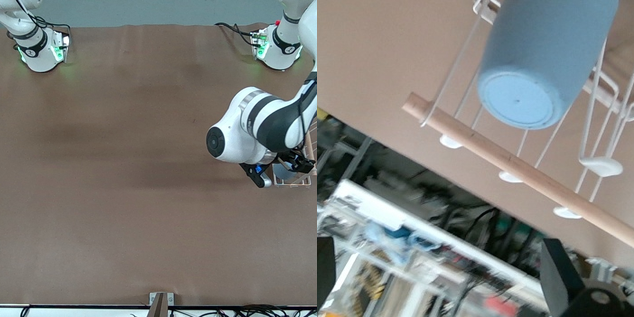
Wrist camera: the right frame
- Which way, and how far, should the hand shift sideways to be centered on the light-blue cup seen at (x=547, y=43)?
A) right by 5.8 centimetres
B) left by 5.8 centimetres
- A
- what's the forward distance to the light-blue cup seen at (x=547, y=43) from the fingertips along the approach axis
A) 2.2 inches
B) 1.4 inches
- B
